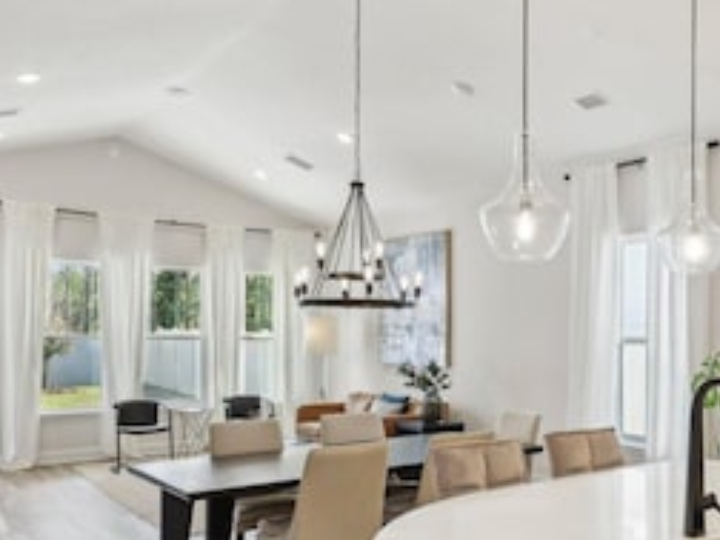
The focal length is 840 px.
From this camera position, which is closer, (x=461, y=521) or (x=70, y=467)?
(x=461, y=521)

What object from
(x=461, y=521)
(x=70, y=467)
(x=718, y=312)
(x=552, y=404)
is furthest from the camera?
(x=70, y=467)

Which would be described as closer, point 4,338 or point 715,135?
point 715,135

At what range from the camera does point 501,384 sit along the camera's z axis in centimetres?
772

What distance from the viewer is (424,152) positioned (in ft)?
24.6

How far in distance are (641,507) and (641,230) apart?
402 centimetres

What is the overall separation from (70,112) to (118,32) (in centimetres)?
250

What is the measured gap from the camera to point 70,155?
986 cm

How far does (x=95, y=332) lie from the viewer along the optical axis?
9.81m

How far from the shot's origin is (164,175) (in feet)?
33.6

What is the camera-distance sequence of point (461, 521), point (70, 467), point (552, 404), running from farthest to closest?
point (70, 467) → point (552, 404) → point (461, 521)

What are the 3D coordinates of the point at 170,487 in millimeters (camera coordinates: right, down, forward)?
(-857, 1051, 4279)

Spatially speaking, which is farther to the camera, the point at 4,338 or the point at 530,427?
the point at 4,338

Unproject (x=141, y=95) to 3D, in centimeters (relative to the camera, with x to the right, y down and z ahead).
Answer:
(-175, -146, 802)

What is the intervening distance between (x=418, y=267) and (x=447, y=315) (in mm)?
746

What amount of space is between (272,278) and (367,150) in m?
3.19

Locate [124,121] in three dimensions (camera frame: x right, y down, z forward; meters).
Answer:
(-2.17, -1.42, 9.17)

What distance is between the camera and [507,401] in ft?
25.0

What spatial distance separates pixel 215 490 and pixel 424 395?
465cm

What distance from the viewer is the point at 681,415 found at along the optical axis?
17.7 ft

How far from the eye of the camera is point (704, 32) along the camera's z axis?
3.54 metres

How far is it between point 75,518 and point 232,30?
3.71m

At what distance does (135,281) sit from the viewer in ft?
32.4
